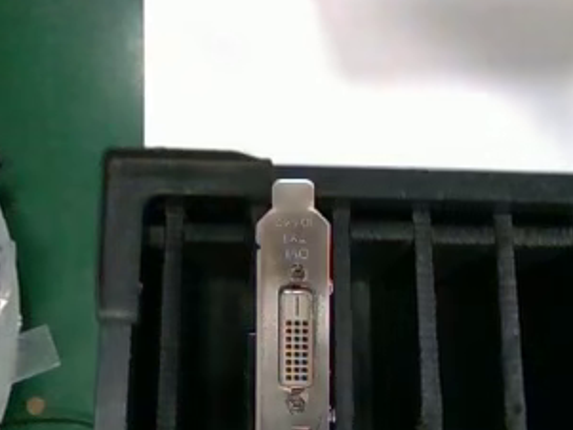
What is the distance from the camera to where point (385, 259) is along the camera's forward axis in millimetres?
378

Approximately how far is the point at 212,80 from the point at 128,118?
28.91 inches

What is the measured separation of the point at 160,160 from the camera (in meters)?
0.329

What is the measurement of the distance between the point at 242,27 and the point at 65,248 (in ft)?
2.381

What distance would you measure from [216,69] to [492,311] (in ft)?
0.806

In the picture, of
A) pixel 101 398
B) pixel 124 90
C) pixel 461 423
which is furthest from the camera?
pixel 124 90

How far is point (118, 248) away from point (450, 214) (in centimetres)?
15.6

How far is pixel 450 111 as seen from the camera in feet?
1.659

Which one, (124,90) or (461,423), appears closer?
(461,423)

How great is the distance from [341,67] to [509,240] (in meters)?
0.198

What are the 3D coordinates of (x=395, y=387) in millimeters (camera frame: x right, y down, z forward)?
(57, 91, 399)

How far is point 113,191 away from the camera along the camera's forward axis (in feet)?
1.069

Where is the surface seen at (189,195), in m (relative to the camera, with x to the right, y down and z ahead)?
(-0.044, -0.009, 0.333)

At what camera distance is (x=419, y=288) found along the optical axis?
0.354 meters

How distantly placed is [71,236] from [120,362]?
0.874m

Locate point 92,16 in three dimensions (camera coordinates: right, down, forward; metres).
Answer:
(-0.330, -0.338, 1.244)

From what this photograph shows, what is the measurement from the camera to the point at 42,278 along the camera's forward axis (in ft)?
3.691

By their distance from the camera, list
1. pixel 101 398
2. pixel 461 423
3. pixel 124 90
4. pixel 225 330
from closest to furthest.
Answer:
1. pixel 101 398
2. pixel 461 423
3. pixel 225 330
4. pixel 124 90

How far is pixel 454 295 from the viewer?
0.406 metres

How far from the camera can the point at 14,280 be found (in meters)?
0.929

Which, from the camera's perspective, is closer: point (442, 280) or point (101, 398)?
point (101, 398)

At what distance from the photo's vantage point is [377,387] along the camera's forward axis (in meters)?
0.412
